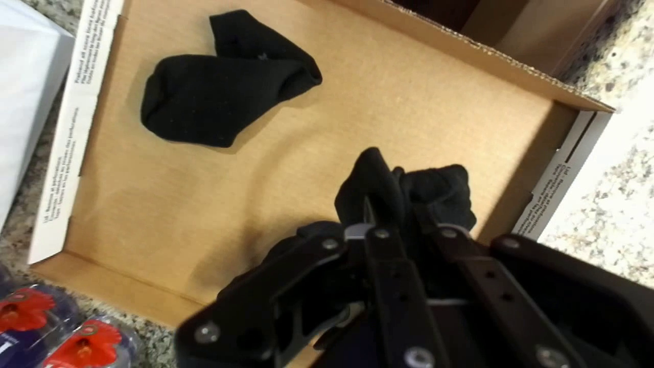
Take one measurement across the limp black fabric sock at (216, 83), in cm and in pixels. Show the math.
Real size ~ 13.9 cm
Opposite edges: (150, 130), (283, 37)
Size in pixels = sqrt((283 - 150)**2 + (130 - 37)**2) = 162 px
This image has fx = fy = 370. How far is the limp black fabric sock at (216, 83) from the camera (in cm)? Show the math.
Depth = focal length * real size / size in pixels = 370 * 13.9 / 162 = 31.7 cm
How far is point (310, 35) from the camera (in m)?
0.31
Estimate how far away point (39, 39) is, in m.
0.28
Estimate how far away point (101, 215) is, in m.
0.36
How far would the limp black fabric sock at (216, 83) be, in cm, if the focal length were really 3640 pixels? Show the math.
Depth = focal length * real size / size in pixels = 3640 * 13.9 / 162 = 312.3 cm
